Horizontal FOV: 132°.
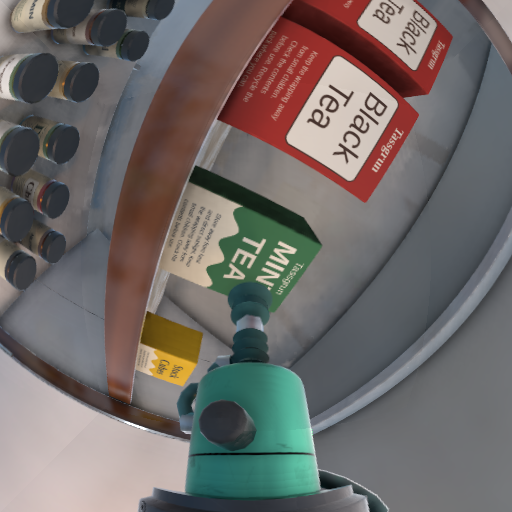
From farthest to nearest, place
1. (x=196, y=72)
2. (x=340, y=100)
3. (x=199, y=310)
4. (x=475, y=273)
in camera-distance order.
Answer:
(x=199, y=310), (x=475, y=273), (x=340, y=100), (x=196, y=72)

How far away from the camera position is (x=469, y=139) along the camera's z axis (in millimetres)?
159

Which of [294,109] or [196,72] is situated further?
[294,109]

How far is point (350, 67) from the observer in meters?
0.079

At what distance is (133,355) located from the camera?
0.499 ft

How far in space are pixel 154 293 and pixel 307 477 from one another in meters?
0.280

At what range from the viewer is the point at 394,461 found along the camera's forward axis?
12.2 cm

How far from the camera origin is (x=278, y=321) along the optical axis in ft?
1.161

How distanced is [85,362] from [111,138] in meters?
0.477

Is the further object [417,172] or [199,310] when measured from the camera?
[199,310]

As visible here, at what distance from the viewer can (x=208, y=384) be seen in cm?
6.2

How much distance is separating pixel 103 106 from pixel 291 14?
14.53 inches

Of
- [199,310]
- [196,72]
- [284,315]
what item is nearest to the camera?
[196,72]

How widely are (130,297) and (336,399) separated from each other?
0.273 m

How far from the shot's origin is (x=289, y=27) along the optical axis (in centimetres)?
6.9

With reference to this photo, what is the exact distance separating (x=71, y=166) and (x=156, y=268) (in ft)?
1.143

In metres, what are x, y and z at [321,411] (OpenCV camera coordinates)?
(0.092, 0.217, 0.250)

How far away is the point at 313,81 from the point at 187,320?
420 millimetres

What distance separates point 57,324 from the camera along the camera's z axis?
0.795 feet

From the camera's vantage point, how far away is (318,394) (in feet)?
0.892

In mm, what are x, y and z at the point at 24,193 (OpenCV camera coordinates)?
(-280, -76, 157)

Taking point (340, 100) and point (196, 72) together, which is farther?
point (340, 100)

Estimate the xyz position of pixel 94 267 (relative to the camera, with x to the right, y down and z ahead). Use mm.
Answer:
(-336, 24, 379)
